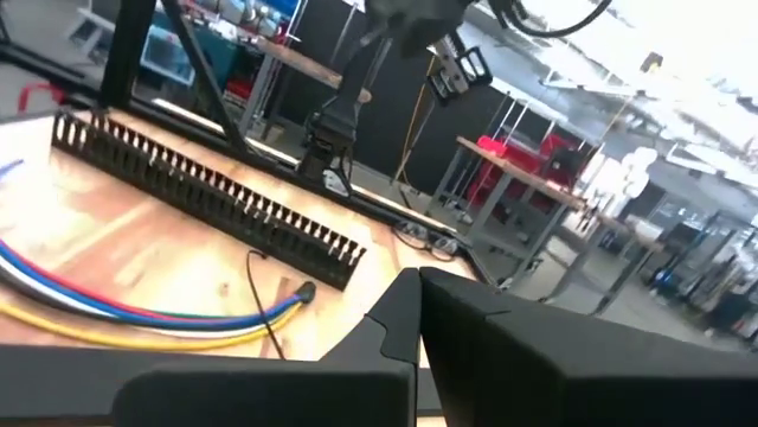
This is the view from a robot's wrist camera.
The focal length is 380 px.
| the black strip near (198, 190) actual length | 41 cm |
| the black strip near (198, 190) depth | 46 cm |
